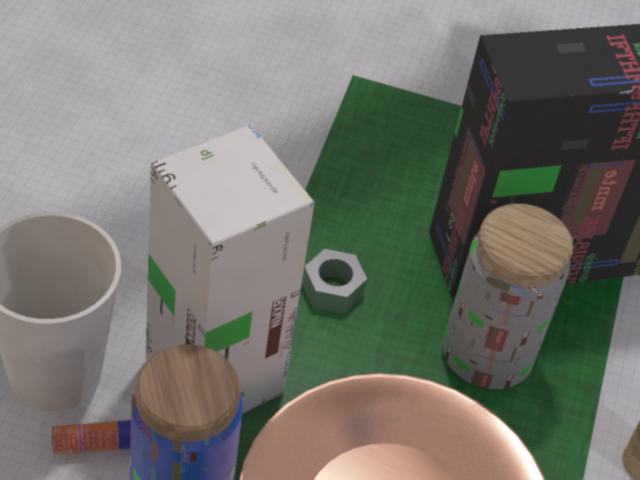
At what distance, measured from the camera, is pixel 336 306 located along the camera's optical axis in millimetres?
1008

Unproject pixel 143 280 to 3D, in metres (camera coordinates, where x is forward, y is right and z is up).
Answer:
(1.016, -0.124, -0.029)

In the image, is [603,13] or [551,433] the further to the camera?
[603,13]

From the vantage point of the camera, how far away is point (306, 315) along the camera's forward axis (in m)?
1.010

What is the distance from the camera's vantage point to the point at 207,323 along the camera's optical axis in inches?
33.23

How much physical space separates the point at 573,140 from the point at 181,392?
30.9 centimetres

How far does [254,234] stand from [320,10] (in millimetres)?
458

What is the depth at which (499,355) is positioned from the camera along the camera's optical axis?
37.39 inches

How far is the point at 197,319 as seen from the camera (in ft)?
2.800

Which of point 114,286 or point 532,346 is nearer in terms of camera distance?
point 114,286

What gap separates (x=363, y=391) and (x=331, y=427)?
3.3 centimetres

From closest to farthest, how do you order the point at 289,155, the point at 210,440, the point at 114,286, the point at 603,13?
1. the point at 210,440
2. the point at 114,286
3. the point at 289,155
4. the point at 603,13

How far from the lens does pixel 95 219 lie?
1047 millimetres

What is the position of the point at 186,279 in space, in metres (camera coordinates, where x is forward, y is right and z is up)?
(0.844, -0.078, -0.023)

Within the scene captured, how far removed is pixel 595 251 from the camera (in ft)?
3.378

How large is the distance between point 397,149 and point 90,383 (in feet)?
1.068

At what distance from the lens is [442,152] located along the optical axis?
112.6cm

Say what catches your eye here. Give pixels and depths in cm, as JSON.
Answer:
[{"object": "nut", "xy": [337, 269], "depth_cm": 102.8}, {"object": "jar", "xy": [507, 295], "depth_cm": 90.3}]
